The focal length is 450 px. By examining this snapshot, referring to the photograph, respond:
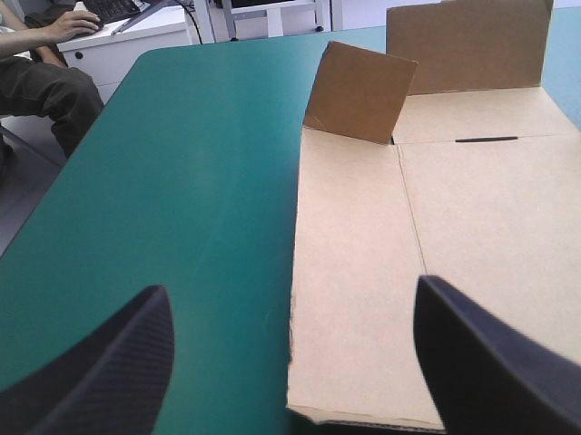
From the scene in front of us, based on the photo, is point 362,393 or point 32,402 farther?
point 362,393

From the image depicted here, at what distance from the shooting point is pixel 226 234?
0.394 m

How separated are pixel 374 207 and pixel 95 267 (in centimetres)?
24.2

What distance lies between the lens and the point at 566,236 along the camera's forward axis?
34.3 centimetres

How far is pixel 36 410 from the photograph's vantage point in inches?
2.57

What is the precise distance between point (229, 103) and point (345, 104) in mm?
205

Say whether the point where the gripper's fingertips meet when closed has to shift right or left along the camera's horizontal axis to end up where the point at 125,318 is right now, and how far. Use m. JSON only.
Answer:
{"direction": "left", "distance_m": 0.036}

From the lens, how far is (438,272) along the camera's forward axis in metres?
0.332

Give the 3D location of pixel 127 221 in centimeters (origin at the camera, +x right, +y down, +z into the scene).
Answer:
(-15.0, 2.5, 42.4)

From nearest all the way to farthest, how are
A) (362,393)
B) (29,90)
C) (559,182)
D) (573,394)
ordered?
(573,394) → (362,393) → (559,182) → (29,90)

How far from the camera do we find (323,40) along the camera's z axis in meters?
0.700

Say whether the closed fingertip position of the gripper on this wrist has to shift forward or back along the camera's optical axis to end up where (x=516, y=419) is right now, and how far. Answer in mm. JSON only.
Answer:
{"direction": "back", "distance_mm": 50}

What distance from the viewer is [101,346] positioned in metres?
0.086

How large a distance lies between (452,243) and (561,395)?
301 millimetres

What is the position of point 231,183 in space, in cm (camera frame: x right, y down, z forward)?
(-5.6, -1.1, 44.9)

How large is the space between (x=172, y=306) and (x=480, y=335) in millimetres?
290

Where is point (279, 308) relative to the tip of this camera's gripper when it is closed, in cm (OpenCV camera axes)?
(-0.8, 5.2, 20.7)

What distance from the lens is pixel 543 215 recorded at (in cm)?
36.3

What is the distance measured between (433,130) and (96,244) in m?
0.350

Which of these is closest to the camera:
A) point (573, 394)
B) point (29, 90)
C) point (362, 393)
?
point (573, 394)

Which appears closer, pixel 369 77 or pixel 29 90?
pixel 369 77

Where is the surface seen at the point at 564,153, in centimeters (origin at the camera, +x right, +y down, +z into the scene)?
(25.6, -3.8, 41.9)

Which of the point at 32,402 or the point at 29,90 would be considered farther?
the point at 29,90

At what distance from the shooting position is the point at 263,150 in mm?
487

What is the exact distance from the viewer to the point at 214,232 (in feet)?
1.304

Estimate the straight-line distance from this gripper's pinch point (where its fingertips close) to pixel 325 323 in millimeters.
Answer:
191

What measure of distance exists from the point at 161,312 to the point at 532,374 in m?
0.078
